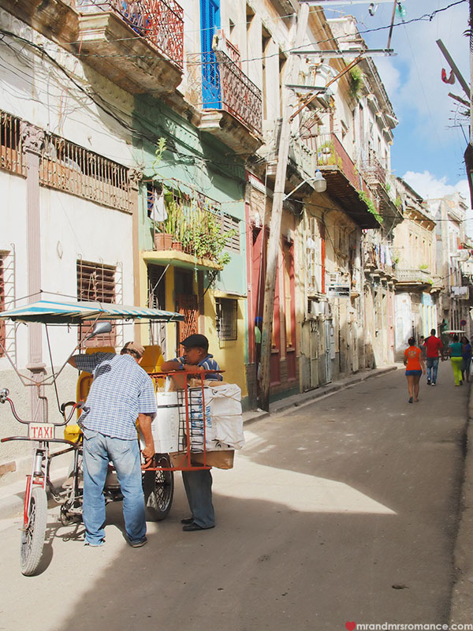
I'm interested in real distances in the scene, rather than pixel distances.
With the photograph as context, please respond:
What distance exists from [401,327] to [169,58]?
34.5m

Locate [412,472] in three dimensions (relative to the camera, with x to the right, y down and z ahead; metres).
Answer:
(2.19, 1.95, 8.50)

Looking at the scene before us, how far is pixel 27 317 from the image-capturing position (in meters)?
5.83

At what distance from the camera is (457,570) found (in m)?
4.83

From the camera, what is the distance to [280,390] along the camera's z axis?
18.7 meters

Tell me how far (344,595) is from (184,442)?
2053 millimetres

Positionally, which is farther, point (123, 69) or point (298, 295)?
point (298, 295)

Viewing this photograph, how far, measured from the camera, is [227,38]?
1527cm

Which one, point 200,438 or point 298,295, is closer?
point 200,438

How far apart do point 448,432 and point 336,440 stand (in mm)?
2079

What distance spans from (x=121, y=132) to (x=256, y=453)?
5527mm

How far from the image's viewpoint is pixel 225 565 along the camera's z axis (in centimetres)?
505

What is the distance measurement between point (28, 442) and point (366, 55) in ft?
36.3

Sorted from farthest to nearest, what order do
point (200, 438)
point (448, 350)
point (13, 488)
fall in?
point (448, 350) → point (13, 488) → point (200, 438)

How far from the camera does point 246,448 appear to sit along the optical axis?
35.6 ft

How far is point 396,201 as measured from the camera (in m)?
37.8

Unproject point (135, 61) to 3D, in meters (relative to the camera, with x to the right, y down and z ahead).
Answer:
(-1.56, -3.89, 10.52)

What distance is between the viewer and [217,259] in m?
13.3

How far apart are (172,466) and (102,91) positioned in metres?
6.70

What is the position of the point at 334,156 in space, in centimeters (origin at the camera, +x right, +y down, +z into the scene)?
(323, -523, 2256)

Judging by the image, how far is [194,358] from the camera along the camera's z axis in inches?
250

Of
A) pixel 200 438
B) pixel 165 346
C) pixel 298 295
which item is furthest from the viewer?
pixel 298 295
